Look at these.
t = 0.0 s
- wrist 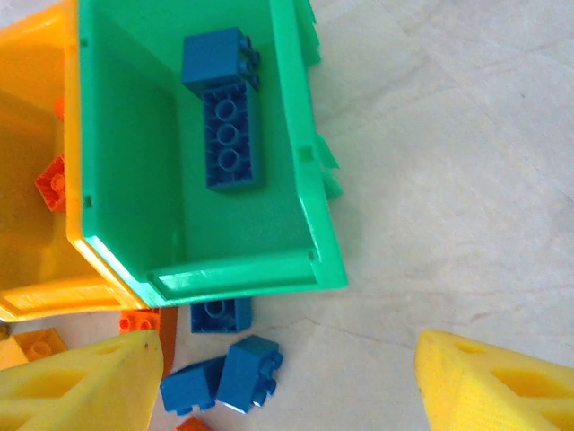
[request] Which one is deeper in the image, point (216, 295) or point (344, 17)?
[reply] Point (344, 17).
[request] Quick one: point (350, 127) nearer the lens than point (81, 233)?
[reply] No.
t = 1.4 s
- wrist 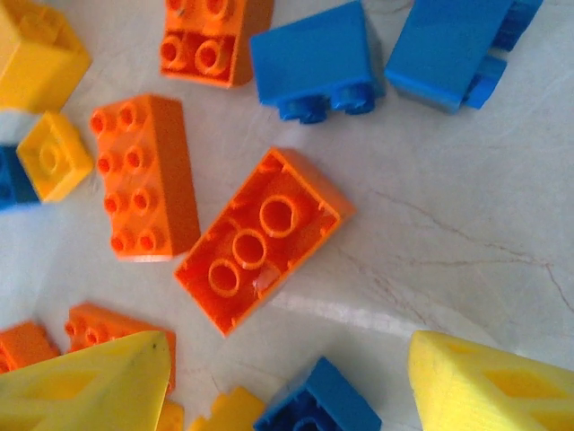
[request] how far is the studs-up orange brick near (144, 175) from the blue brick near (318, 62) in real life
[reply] Roughly 81 mm.
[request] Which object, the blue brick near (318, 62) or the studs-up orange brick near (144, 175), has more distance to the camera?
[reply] The studs-up orange brick.
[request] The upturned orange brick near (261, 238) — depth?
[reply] Roughly 117 mm.
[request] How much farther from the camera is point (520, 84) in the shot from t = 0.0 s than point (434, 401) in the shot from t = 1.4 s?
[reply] 113 mm.
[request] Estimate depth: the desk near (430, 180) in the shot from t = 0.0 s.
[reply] Roughly 200 mm.
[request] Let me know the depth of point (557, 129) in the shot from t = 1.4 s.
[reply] Roughly 98 mm.
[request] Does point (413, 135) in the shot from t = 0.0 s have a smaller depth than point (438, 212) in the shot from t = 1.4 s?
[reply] No.
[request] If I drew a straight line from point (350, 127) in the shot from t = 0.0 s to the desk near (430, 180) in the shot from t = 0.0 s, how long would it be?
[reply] Roughly 58 mm.
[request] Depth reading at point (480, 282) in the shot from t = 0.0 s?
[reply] Roughly 186 mm.
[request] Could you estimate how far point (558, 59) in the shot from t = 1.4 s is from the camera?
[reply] Roughly 96 mm.
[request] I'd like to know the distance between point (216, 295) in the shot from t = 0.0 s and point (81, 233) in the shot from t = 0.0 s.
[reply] Roughly 76 mm.
